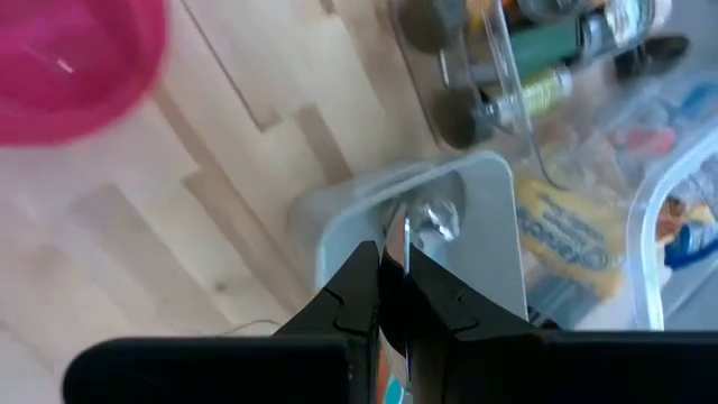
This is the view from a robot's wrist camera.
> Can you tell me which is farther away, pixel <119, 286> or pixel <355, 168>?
My answer is pixel <355, 168>.
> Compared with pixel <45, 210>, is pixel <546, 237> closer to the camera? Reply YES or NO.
NO
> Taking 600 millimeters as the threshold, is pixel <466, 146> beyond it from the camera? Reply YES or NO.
NO
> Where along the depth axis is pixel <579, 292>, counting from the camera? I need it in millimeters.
Its depth is about 287 millimeters.
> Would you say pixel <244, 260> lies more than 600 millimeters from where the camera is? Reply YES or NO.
NO
